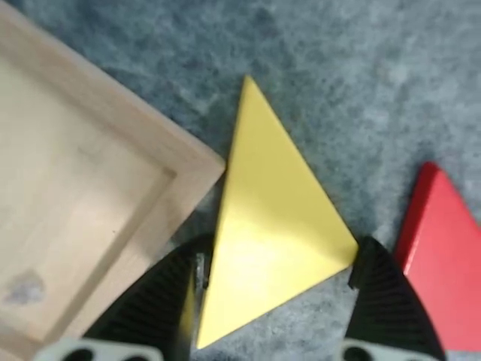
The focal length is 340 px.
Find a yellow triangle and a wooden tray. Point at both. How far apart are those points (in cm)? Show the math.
Yellow triangle: at (282, 238), depth ≈ 10.6 cm
Wooden tray: at (102, 177), depth ≈ 10.8 cm
Difference in the image plane ≈ 6.0 cm
Depth difference = 10.8 − 10.6 = 0.2 cm
Total distance = √(difference in the image plane² + depth difference²) = √(6.0² + 0.2²) = 6.0 cm
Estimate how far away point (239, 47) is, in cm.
9.2
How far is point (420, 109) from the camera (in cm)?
9.8
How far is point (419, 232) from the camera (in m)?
0.104
